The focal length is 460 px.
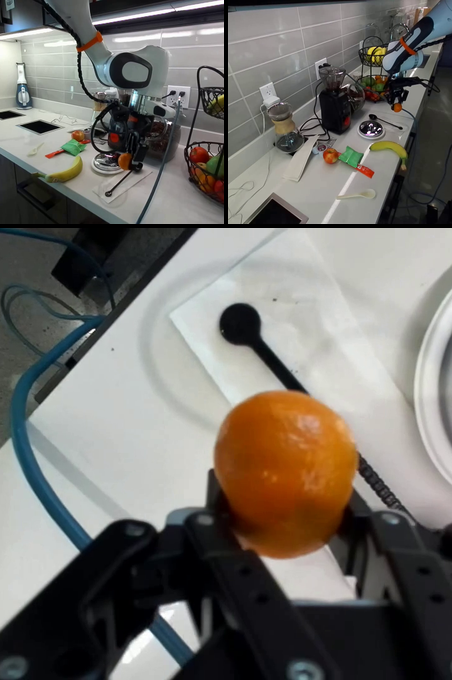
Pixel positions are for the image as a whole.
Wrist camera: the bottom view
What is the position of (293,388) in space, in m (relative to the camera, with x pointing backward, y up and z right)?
(-0.248, 0.035, 0.035)

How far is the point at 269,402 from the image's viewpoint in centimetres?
14.9

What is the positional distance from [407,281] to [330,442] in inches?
5.84

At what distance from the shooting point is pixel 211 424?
0.256 metres

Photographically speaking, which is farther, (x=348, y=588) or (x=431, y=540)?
(x=348, y=588)

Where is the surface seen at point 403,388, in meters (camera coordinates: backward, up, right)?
(-0.257, 0.035, 0.095)

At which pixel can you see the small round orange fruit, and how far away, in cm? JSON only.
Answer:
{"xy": [286, 472], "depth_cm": 13.9}

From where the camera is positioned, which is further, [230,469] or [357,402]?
[357,402]

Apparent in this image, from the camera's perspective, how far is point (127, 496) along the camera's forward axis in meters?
0.261

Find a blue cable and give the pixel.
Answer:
[33,472]

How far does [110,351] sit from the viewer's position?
246mm

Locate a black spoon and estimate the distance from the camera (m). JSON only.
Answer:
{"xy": [241, 325], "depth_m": 0.243}

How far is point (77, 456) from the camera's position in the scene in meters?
0.255

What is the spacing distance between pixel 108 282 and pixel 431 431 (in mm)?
828

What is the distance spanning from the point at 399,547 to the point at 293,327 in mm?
158

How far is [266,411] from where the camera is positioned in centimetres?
14.6

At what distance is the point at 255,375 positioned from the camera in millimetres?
251

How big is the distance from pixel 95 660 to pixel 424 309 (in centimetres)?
23.9

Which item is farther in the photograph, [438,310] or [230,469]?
[438,310]

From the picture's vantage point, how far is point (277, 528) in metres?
0.143
